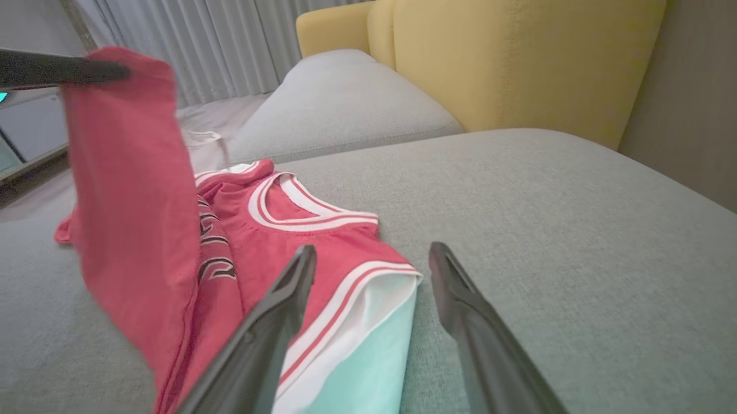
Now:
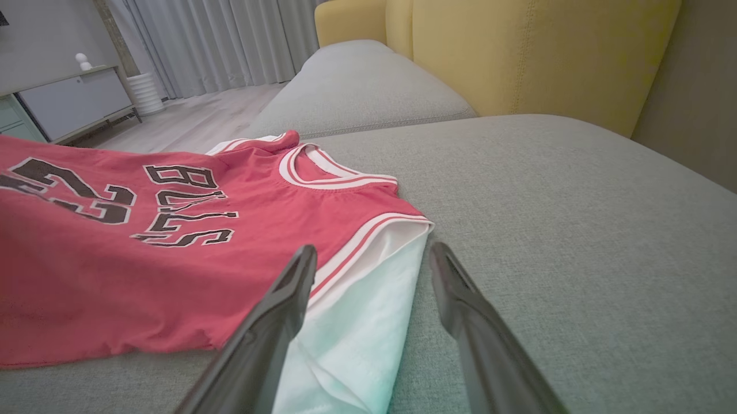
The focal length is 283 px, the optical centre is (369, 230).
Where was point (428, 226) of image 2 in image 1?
[416, 279]
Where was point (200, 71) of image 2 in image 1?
[182, 84]
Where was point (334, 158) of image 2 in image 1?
[310, 190]
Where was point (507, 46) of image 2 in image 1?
[490, 58]
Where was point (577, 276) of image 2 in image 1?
[584, 338]
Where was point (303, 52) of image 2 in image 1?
[285, 61]
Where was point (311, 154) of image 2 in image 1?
[285, 185]
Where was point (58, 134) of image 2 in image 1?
[32, 155]
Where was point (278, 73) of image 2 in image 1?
[261, 83]
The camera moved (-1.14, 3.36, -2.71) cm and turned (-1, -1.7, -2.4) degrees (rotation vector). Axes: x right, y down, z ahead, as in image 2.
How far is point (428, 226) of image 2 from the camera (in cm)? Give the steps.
Same point in image 1: (416, 279)
Lens distortion: small
Without the rotation = (416, 279) rotated by (1, 1.7, 2.4) degrees = (423, 276)
Parallax in y = 276 - 226 = 50 px
Pixels from centre = 276 - 230 = 46 px
Depth = (focal length · move down - pixels from centre · move ahead) / parallax = (283 · 3.36 - 46 · (-2.71)) / 50 = (950.88 - (-124.66)) / 50 = 1075.54 / 50 = 21.5 cm
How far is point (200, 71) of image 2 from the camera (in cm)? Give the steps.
Same point in image 1: (182, 84)
Lens distortion: small
Without the rotation = (182, 84) rotated by (1, 1.7, 2.4) degrees = (198, 73)
Parallax in x = 198 - 200 = -2 px, too small to triangulate
Estimated depth ≈ 322.2 cm
